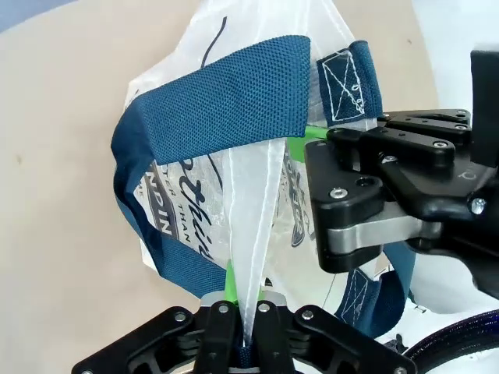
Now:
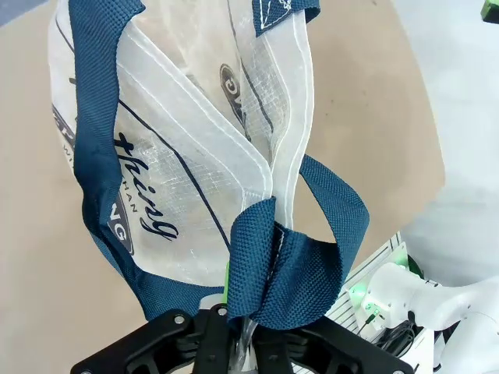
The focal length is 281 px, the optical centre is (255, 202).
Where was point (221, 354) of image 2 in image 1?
on the gripper
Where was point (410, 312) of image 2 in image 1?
[398, 335]
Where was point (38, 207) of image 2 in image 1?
[77, 192]
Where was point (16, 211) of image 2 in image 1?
[53, 192]
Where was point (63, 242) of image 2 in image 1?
[98, 229]
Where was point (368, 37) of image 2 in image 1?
[401, 75]
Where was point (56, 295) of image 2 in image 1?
[81, 279]
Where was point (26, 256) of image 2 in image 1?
[56, 238]
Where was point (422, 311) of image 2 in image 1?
[409, 333]
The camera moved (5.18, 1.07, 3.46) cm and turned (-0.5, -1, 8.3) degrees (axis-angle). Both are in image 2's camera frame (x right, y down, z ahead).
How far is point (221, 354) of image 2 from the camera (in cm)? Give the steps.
Same point in image 1: it moves with the camera, so can't triangulate
Depth by eye ≈ 7.6 cm
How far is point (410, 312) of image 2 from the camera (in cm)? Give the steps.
Same point in image 1: (398, 335)
Lens distortion: too large to triangulate
Depth by eye ≈ 56.7 cm
